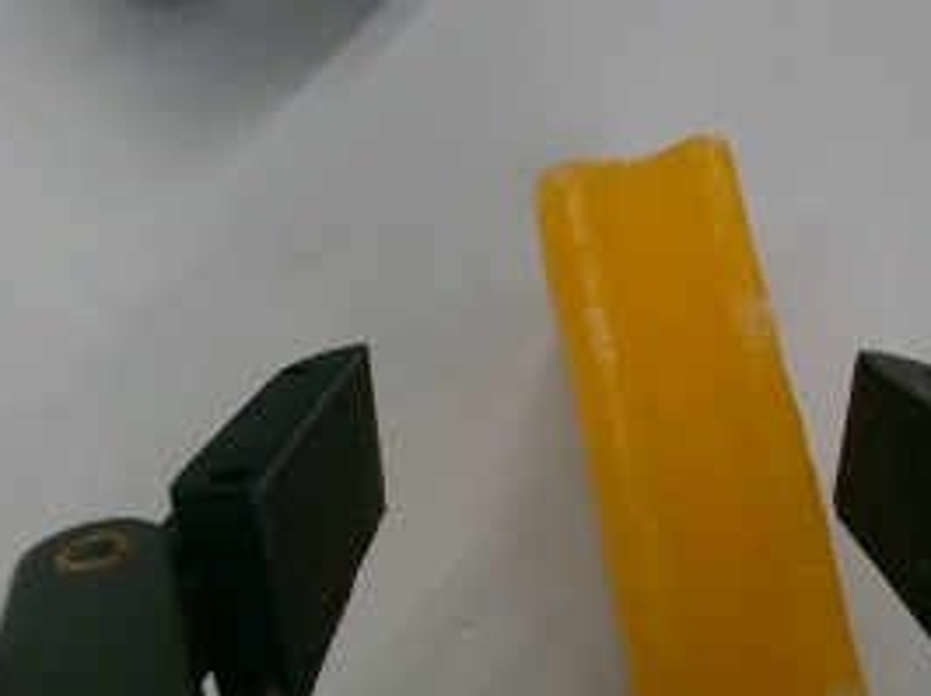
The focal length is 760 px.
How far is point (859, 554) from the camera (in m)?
0.163
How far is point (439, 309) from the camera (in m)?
0.177
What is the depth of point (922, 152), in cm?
18.0
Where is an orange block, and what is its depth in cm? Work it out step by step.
Position in the image: (712, 508)
Edges: (603, 531), (818, 482)
Apparent span = √((818 - 603)² + (531 - 482)²) = 221 px
Actual span ≈ 3.0 cm
Depth = focal length × actual span / apparent span = 760 × 3.0 / 221 = 10.3 cm
